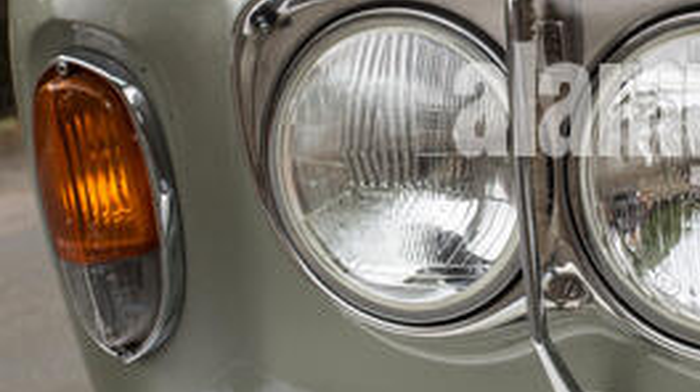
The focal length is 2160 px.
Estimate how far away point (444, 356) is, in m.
1.044
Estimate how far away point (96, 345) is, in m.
1.123
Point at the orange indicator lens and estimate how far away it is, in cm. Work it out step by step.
Position in the image: (91, 170)
Edges: (67, 70), (112, 260)
Span in pixels = √((112 − 67)² + (260 − 70)²) = 195 px
Actual span ≈ 9.8 cm
Distance from the camera = focal length × actual span / span in pixels = 2160 × 9.8 / 195 = 108.6 cm
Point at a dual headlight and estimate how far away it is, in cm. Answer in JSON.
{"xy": [627, 197], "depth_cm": 97.7}
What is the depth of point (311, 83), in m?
1.016
